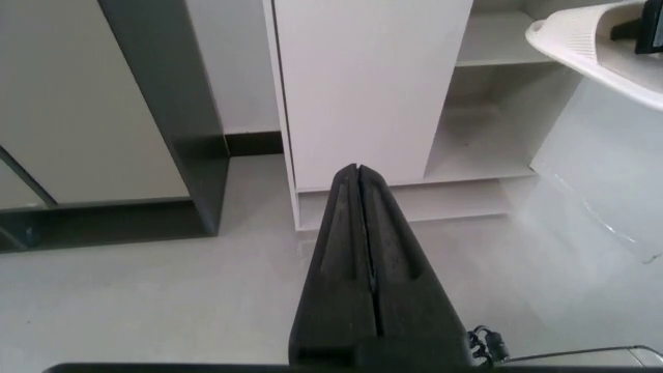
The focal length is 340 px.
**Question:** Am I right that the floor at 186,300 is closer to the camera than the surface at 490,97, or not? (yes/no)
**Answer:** Yes

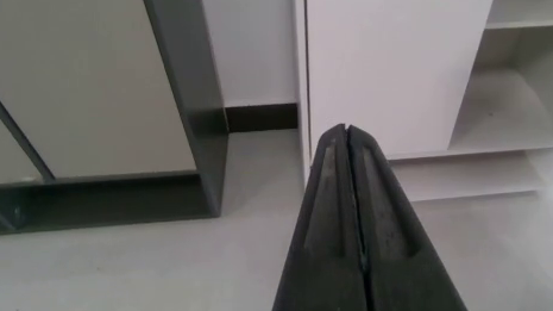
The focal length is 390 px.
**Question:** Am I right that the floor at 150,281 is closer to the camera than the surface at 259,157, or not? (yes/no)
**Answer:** Yes

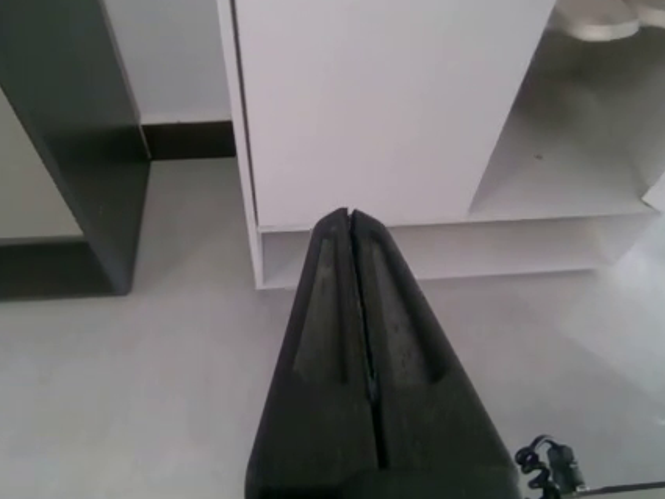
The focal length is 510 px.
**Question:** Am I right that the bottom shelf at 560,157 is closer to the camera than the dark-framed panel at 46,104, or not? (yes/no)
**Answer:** No

